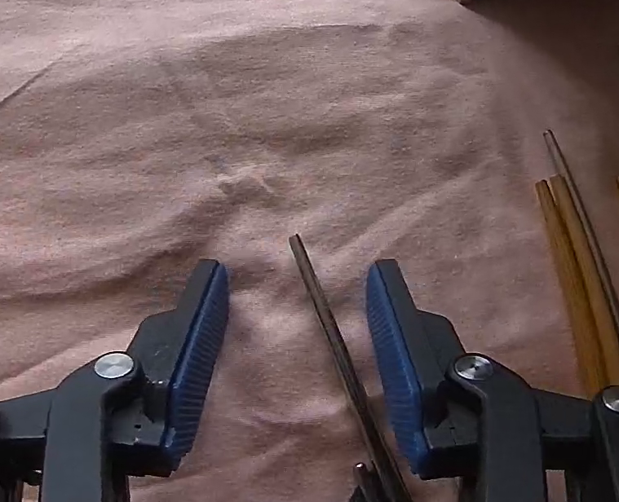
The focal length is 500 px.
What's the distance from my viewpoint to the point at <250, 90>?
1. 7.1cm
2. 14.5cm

2. 14.5cm

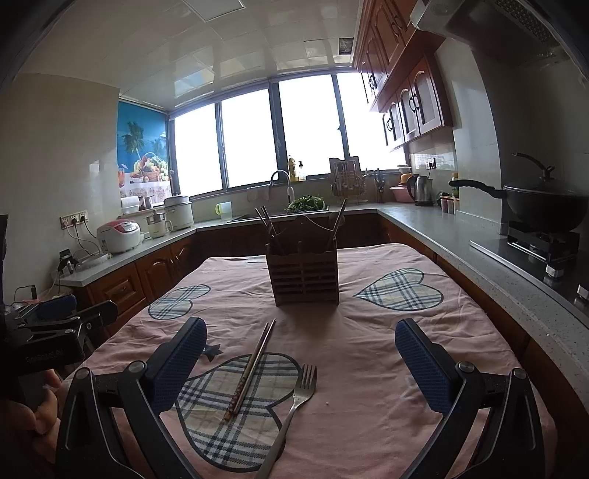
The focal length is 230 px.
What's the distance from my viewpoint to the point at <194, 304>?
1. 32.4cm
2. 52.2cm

2. 52.2cm

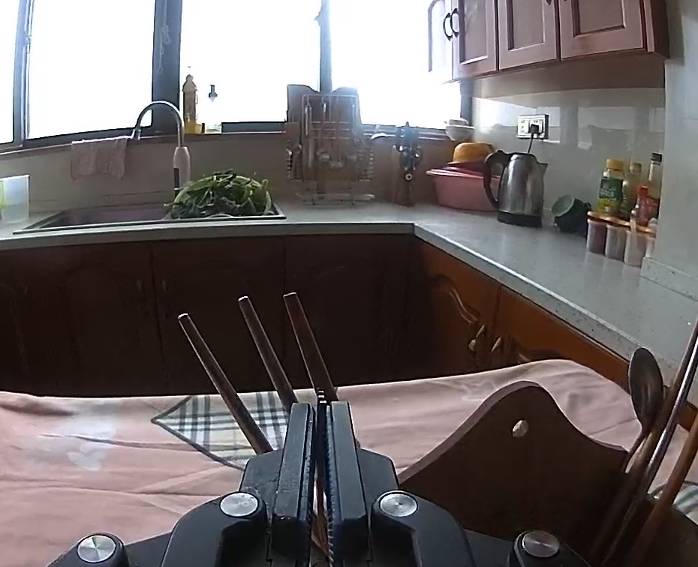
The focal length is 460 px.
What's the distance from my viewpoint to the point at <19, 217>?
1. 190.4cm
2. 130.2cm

2. 130.2cm

